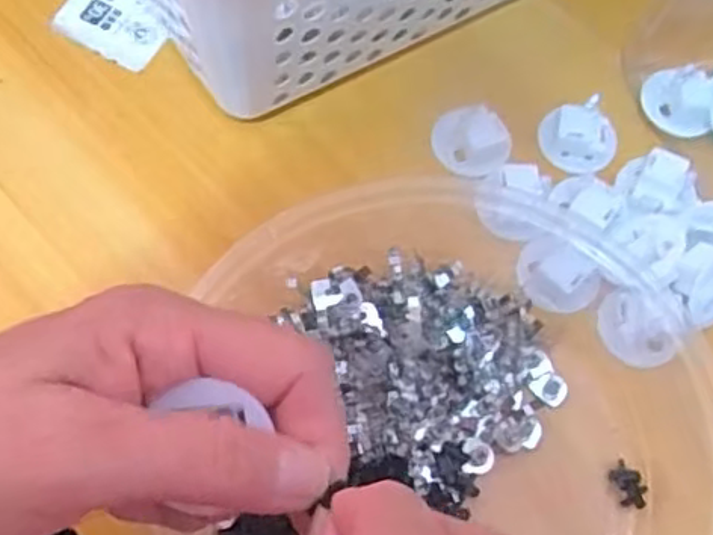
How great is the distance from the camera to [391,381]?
0.312m

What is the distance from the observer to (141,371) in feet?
0.645

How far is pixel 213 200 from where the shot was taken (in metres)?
0.355

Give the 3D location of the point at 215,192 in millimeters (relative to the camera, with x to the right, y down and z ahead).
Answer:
(-58, -31, 356)

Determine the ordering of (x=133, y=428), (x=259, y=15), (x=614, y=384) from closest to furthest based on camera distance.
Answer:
(x=133, y=428)
(x=259, y=15)
(x=614, y=384)

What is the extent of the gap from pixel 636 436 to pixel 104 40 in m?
0.276

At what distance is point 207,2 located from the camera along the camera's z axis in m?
0.275

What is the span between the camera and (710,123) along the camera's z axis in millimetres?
357

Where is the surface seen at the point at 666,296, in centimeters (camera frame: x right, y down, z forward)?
(11.7, 1.1, 32.7)

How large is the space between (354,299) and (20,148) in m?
0.154

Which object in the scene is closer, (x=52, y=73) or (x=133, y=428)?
(x=133, y=428)

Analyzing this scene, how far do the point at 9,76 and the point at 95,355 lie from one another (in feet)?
0.725

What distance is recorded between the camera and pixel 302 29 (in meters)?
0.316

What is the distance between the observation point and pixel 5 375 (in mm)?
185

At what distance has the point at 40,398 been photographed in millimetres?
180

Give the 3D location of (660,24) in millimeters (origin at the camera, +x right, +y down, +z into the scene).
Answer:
(128, -102, 367)

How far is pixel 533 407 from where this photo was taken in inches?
12.49

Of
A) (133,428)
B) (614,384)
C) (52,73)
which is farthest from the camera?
(52,73)

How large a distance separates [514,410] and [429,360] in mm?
36

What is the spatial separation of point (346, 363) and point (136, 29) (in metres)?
0.181

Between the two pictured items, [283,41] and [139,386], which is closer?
[139,386]

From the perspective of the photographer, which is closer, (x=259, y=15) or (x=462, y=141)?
(x=259, y=15)

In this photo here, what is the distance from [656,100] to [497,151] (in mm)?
74
